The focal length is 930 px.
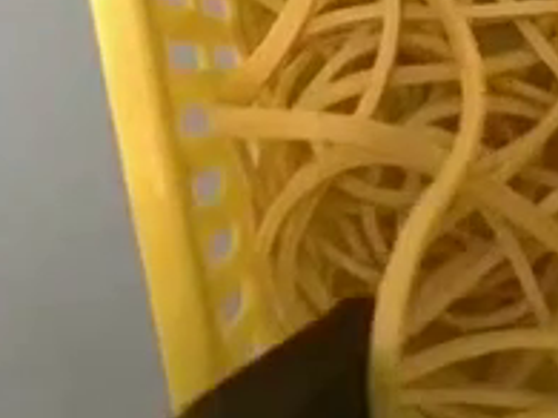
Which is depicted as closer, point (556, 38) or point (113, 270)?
point (556, 38)

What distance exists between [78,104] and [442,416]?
0.072m

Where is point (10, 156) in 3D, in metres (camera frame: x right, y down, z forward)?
(-0.039, -0.008, 0.151)

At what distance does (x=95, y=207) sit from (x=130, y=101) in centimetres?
6.2

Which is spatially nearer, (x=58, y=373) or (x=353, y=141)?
(x=353, y=141)

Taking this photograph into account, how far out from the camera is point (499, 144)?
125 mm

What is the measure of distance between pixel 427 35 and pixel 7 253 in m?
0.074

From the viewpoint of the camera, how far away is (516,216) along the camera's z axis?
0.392 ft

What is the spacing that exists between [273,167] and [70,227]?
4.5 centimetres

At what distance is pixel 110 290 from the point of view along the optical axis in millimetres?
155

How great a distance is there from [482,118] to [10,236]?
0.077 meters

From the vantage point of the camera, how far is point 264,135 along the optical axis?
11.0 centimetres

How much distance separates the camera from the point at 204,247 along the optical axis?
3.88 inches

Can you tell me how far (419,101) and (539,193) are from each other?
0.84 inches

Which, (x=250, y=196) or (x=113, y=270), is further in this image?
(x=113, y=270)

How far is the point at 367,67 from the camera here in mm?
124

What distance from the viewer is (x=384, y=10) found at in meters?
0.119

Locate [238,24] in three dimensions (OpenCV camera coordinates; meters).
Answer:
(-0.005, -0.026, 0.133)

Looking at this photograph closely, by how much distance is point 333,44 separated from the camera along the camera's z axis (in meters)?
0.126

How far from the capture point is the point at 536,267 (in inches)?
5.04

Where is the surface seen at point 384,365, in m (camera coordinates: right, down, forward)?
(0.011, 0.016, 0.096)
